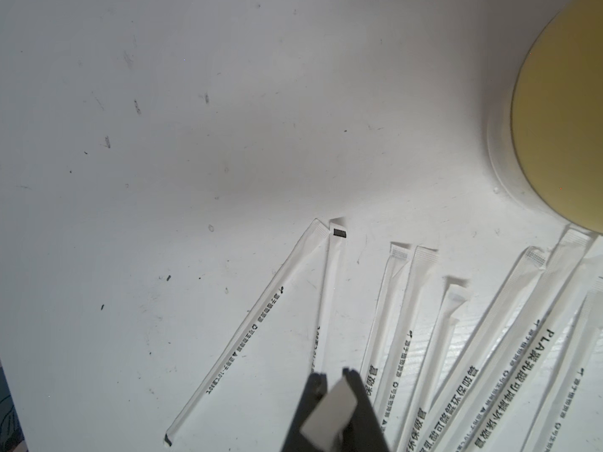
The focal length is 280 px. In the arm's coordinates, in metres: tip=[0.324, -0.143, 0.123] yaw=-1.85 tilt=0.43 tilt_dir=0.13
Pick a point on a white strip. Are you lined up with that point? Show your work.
White strip: at (329, 407)
Spot straight below the gripper: (362, 284)
Error right in the picture ≈ 0.002 m
Error up in the picture ≈ 0.006 m, ignoring height (the point only appears below the landing spot because of the viewpoint)
Picture right, in the arm's axes = (cos(yaw), sin(yaw)) = (cos(-1.85), sin(-1.85)) = (-0.276, -0.961)
Picture up, in the arm's axes = (-sin(yaw), cos(yaw)) = (0.961, -0.276)
Move = error right · picture right + error up · picture up = 0.002 · (-0.276, -0.961) + 0.006 · (0.961, -0.276) = (0.005, -0.004) m
Goal = tip + move = (0.324, -0.143) + (0.005, -0.004) = (0.329, -0.147) m
Length of the move = √(0.005² + (-0.004)²) = 0.006 m
Lined up (within 0.02 m)? 0.006 < 0.02, so yes
